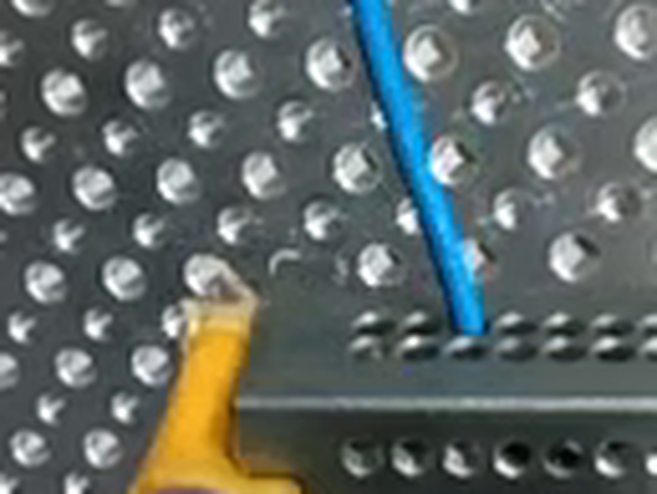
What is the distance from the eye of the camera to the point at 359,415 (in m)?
0.116

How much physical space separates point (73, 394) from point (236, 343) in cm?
21.9

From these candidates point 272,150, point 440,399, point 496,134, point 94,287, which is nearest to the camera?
point 440,399

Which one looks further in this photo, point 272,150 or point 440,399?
point 272,150

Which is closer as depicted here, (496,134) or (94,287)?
(496,134)

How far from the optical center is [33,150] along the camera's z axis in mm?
322

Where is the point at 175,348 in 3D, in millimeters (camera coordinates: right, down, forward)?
(-32, 21, 325)

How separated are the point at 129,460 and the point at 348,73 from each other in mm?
111

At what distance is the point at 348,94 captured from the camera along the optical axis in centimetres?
28.2

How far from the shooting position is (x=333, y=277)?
0.300m

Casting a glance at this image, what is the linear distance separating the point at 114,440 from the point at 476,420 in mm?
243

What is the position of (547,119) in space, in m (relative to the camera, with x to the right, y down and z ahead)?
(0.038, -0.023, 0.266)

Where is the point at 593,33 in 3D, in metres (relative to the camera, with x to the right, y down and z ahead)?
(0.045, -0.036, 0.256)

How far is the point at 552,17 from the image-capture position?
25.8cm

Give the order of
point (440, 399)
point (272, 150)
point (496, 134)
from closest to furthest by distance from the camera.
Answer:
point (440, 399) < point (496, 134) < point (272, 150)

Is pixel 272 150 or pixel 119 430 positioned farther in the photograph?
pixel 119 430

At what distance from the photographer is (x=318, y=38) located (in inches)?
11.03

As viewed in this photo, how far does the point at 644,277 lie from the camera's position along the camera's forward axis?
270 mm

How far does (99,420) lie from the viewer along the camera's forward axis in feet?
1.128

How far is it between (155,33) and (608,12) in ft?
0.295

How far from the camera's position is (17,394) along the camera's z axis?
35.1cm

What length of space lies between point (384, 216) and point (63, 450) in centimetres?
10.7

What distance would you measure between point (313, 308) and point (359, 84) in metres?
0.157
